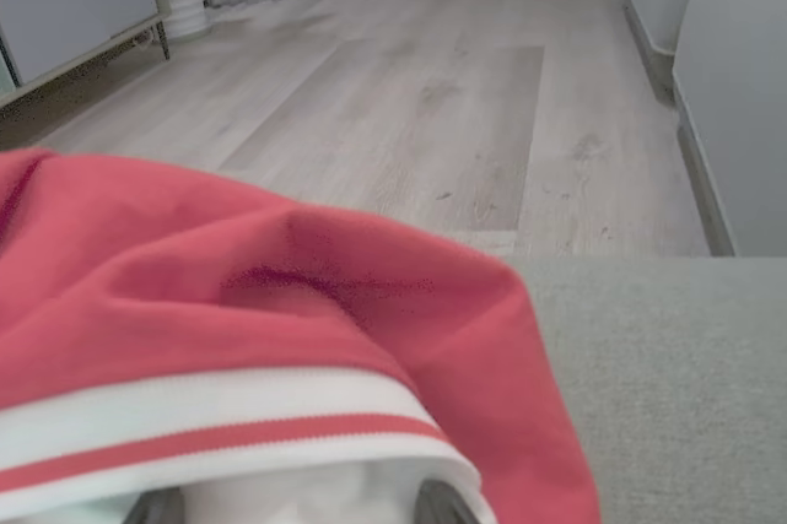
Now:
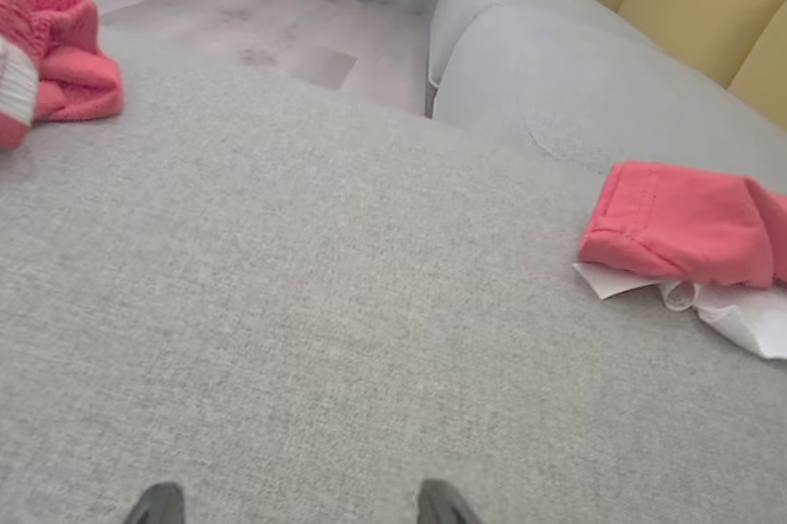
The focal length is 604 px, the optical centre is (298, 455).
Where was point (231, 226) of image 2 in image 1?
out of view
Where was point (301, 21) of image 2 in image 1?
[468, 28]
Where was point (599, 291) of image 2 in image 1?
out of view
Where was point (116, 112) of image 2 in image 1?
out of view
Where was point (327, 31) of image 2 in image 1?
[499, 27]
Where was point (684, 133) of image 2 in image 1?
out of view
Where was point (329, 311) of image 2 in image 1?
out of view
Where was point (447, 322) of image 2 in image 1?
out of view
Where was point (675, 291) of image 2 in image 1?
out of view
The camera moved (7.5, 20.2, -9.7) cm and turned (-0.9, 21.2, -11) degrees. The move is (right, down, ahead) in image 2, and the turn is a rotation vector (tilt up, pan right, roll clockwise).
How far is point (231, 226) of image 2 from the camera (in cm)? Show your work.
Same point in image 1: out of view, so can't triangulate
Depth by eye ~ 21.6 cm
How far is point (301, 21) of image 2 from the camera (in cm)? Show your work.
Same point in image 1: (468, 28)
Lens distortion: too large to triangulate
Depth by eye ~ 227.5 cm
